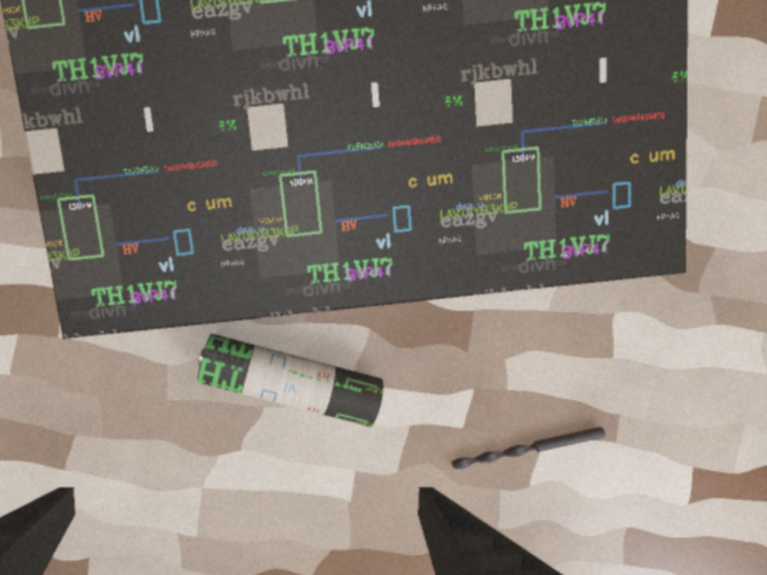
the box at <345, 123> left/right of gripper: right
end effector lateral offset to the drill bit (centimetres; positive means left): -10.0
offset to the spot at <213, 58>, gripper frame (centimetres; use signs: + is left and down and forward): [0.9, -9.4, 3.4]
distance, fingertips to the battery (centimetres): 8.8
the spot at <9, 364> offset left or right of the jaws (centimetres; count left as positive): 9.7
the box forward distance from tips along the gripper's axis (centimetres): 3.4
